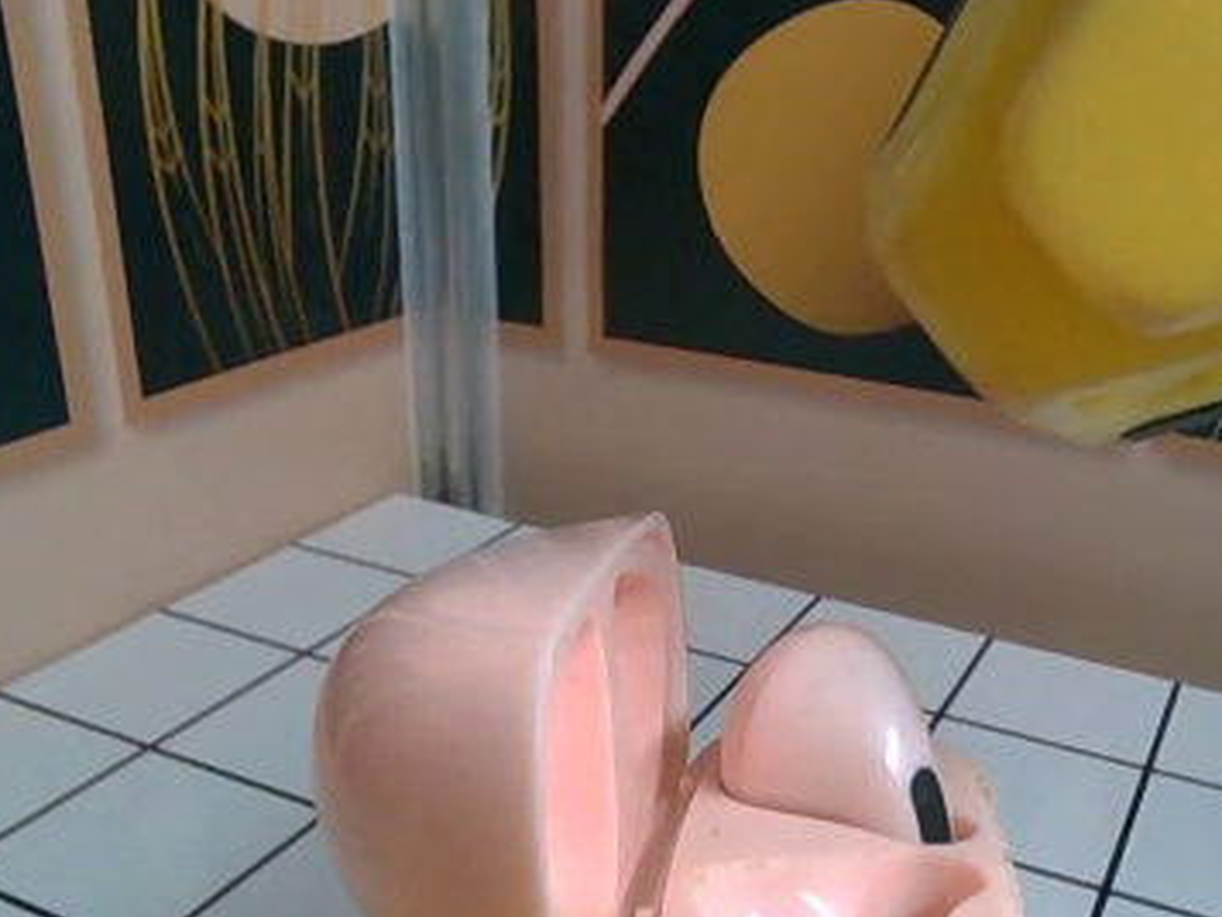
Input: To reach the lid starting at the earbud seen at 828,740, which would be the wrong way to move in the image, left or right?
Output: Right
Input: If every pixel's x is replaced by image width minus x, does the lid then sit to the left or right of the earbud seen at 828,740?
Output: Right
